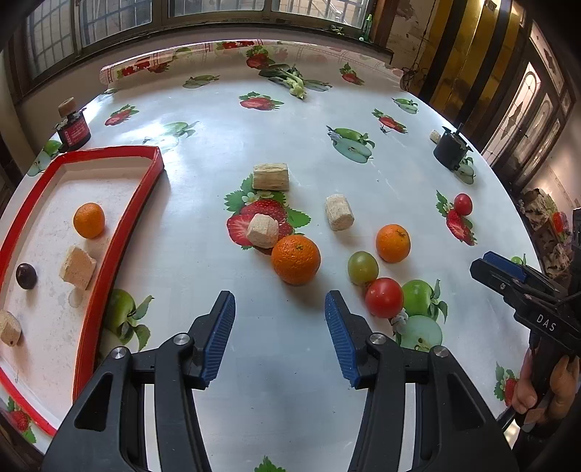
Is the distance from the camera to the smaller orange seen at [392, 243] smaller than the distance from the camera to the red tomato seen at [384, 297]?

no

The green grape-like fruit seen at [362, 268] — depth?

16.3 centimeters

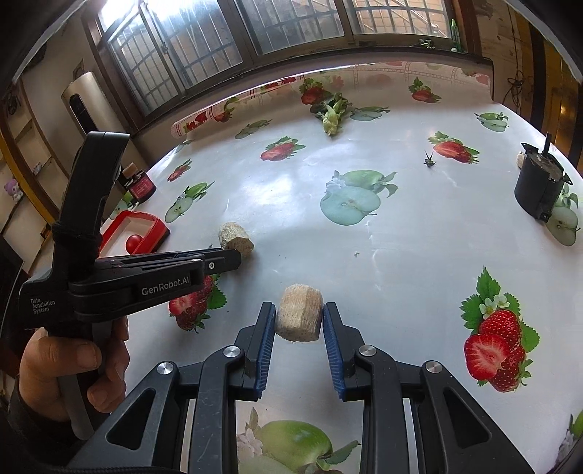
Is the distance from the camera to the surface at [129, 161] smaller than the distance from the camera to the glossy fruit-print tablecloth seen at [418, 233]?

no

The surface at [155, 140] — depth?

154.8 centimeters

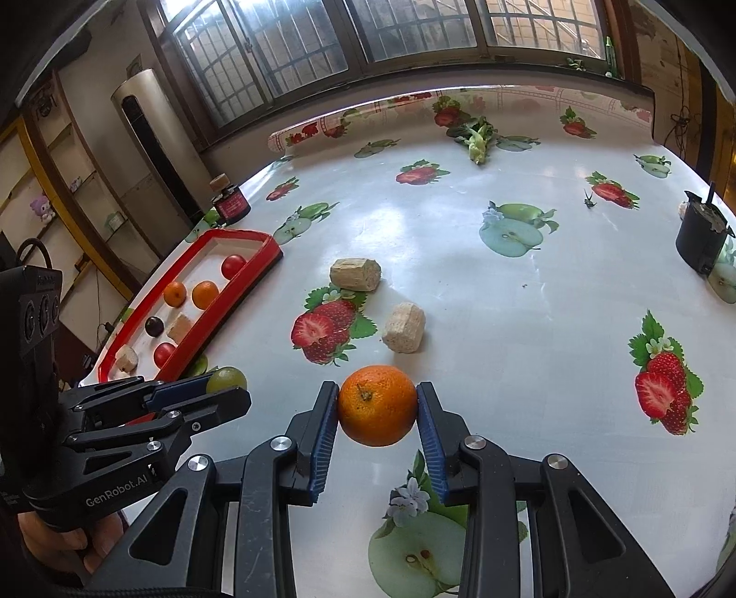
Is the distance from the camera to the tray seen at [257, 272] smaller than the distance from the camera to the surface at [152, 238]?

yes

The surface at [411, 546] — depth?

11.2 centimeters

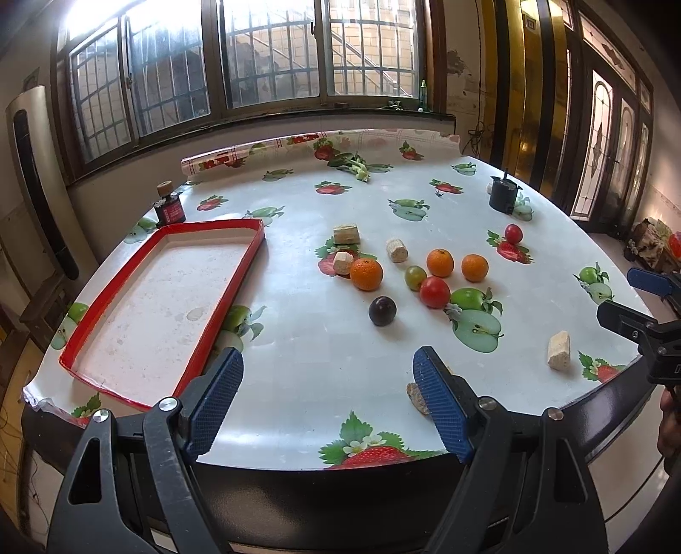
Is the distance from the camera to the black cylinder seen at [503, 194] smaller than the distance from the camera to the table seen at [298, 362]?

no

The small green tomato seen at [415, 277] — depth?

27.5 centimeters

